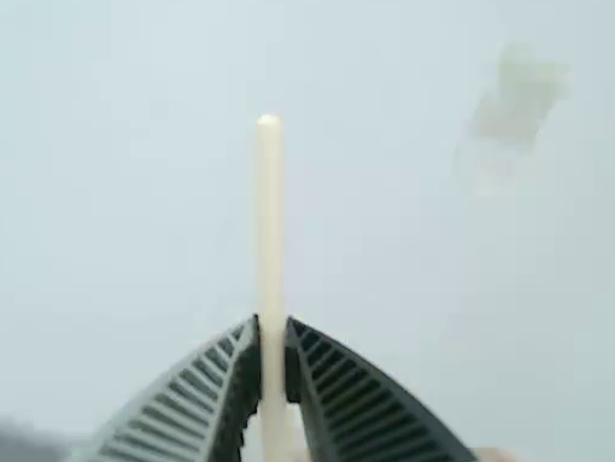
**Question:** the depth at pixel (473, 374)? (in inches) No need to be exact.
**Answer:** approx. 20 in

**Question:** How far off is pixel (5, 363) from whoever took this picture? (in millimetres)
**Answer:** approx. 438 mm

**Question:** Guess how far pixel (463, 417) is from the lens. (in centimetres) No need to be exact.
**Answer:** approx. 53 cm

